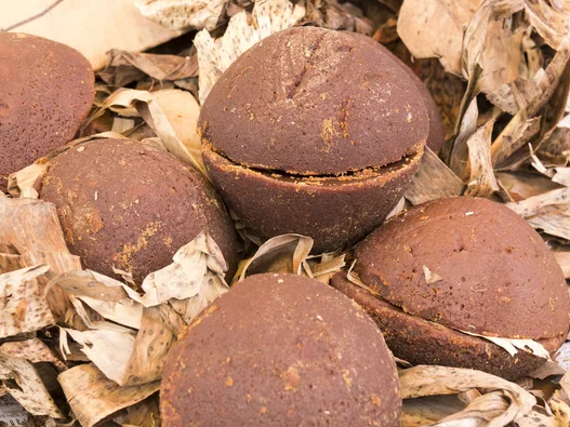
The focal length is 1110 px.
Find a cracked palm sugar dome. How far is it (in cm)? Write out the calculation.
Position in the image: (283, 388)
Endpoints: (167, 360), (398, 416)
Apparent size = √((398 − 167)² + (416 − 360)²) = 238 px
True size ≈ 9.3 cm
Depth = focal length × true size / apparent size = 1110 × 9.3 / 238 = 43.4 cm
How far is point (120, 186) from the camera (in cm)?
50.8
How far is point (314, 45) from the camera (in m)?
0.521
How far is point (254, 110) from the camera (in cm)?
50.5
